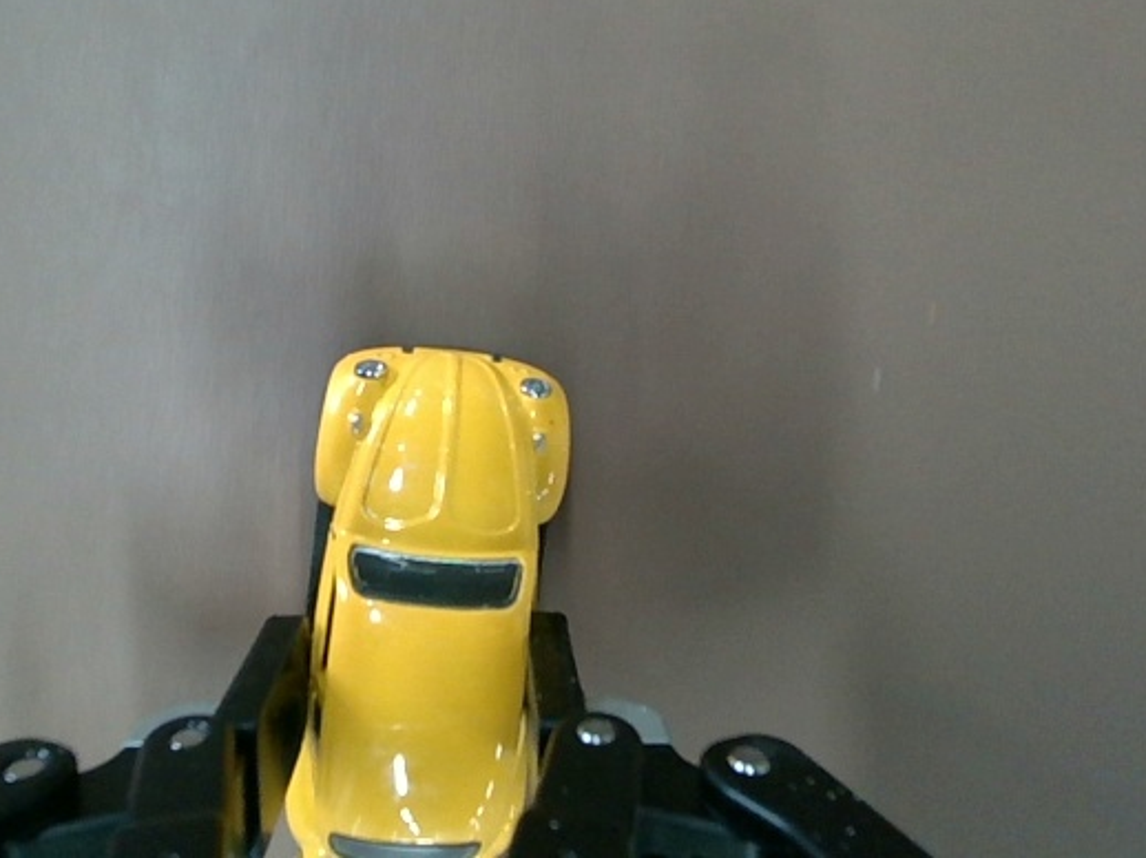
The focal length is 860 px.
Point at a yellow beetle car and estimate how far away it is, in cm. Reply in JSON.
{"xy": [443, 443], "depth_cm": 14.2}
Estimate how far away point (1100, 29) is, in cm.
18.4
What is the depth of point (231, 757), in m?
0.12
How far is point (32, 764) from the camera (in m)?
0.11
